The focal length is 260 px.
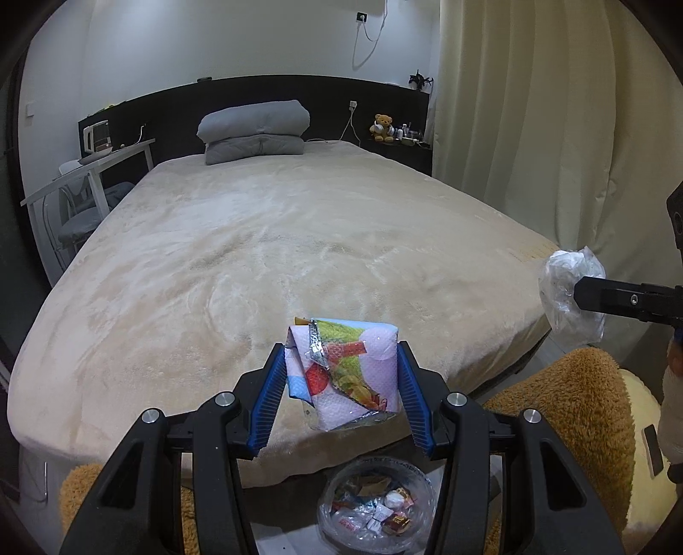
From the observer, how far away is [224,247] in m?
0.477

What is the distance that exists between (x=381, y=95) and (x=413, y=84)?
0.410 m

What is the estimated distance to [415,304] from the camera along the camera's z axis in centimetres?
40.8

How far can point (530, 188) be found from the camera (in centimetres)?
106.7

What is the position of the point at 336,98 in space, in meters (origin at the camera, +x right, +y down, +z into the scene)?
(-0.055, -1.464, 1.706)

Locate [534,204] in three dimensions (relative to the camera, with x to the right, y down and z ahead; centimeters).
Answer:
(98.7, -41.8, 106.1)

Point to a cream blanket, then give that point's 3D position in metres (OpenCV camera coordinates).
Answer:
(278, 256), at (-0.122, -0.053, 0.482)

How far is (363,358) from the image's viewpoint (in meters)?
0.103

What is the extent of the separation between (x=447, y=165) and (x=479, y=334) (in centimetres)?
191.3

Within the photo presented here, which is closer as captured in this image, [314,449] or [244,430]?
[244,430]

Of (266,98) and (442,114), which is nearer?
(266,98)

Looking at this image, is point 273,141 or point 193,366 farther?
point 273,141

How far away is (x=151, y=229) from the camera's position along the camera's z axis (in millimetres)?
571

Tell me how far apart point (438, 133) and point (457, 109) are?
0.984 feet

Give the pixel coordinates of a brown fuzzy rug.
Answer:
(576, 419)

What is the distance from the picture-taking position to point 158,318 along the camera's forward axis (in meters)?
0.321

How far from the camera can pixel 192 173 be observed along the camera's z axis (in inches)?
43.50

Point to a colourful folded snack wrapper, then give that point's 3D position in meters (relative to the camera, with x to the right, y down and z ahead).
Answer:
(346,372), at (0.001, 0.034, 0.100)

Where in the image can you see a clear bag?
(378, 508)

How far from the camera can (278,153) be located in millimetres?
1417

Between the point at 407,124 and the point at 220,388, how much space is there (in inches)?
97.27

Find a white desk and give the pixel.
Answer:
(90, 171)
